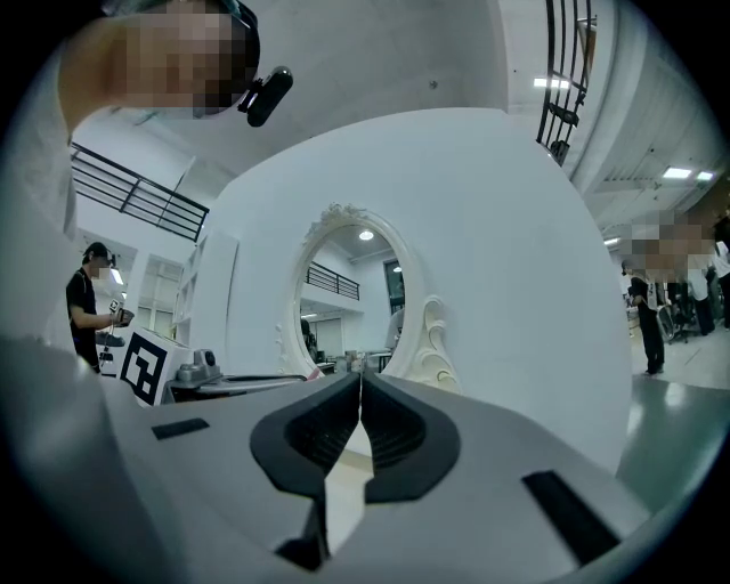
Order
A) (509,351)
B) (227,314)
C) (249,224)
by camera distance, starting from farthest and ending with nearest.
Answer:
1. (249,224)
2. (227,314)
3. (509,351)

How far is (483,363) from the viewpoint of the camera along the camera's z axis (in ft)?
1.191

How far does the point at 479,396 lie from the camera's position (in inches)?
13.66

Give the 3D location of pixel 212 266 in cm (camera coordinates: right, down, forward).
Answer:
(-106.2, -15.6, 94.6)

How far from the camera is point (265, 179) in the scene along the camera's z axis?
4.160ft

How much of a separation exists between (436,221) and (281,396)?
562 mm

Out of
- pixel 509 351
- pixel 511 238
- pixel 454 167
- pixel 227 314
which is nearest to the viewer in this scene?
pixel 509 351

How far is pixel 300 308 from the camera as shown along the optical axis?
27.22 inches

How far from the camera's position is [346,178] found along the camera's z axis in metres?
0.738

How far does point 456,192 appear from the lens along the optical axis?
487 mm

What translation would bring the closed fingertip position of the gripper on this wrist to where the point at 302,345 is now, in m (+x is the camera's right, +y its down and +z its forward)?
(-0.240, 0.162, 0.515)

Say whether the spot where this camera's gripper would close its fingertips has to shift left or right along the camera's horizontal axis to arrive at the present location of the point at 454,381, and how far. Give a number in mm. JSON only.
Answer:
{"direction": "right", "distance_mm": 209}

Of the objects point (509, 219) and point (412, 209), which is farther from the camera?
point (412, 209)

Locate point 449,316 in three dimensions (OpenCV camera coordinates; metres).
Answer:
(0.215, 0.072, 0.421)

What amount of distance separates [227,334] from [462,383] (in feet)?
4.270

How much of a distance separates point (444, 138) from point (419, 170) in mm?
229

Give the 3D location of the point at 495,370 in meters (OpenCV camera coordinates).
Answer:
(0.319, 0.202, 0.347)

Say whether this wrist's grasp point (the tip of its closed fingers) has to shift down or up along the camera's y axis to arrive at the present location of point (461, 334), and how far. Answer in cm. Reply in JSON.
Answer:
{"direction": "down", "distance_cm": 6.3}

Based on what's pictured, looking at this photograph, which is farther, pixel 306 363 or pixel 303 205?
pixel 303 205

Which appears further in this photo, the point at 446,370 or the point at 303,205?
the point at 303,205

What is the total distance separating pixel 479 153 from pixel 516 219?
12.66 inches

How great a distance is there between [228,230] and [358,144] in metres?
1.460

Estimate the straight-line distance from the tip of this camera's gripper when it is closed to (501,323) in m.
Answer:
0.430

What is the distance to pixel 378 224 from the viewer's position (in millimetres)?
536

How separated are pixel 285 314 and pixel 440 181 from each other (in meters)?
0.766

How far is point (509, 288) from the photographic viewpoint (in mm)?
373

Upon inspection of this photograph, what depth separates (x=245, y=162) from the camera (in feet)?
10.514
